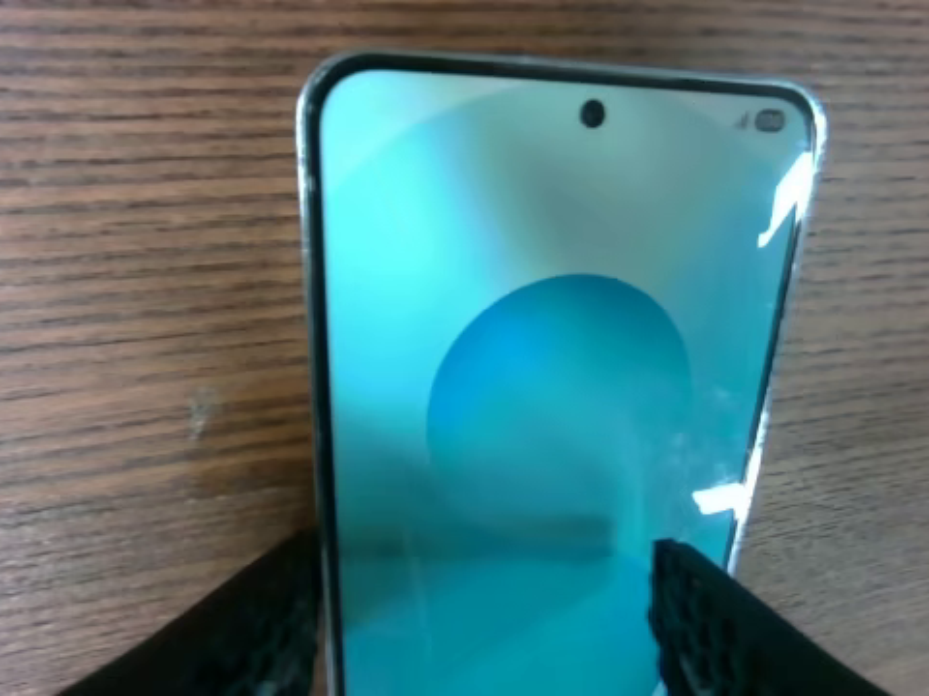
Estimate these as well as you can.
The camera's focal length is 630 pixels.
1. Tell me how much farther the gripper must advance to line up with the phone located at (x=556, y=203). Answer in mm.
9 mm in the pointing direction.
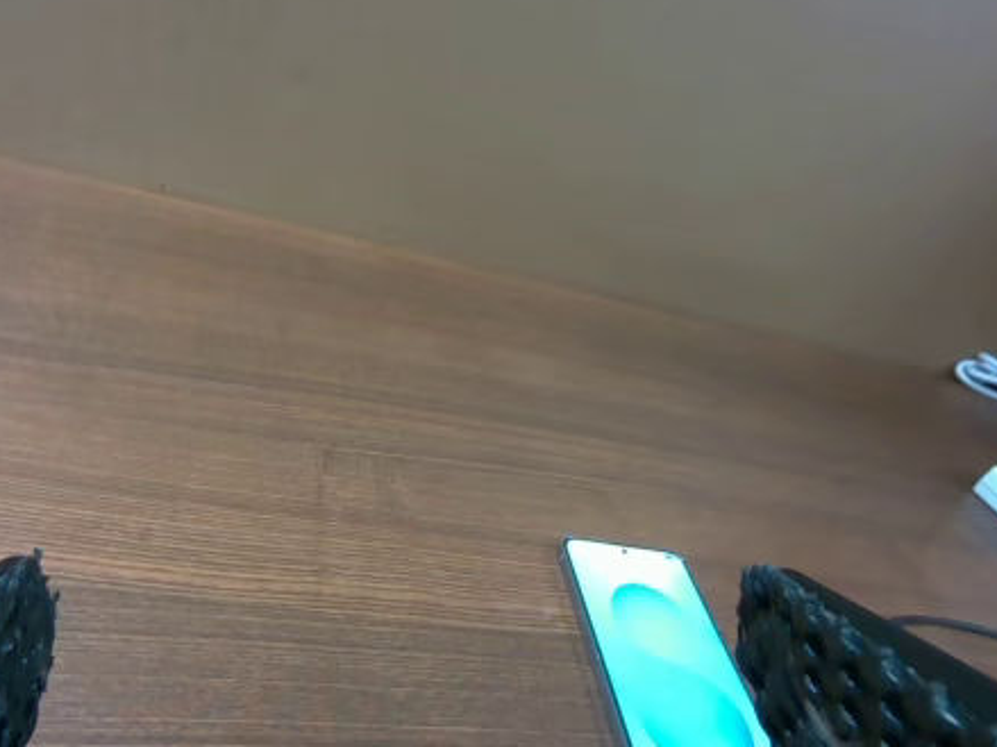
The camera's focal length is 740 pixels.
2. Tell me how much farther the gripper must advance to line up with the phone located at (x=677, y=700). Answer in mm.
138 mm in the pointing direction.
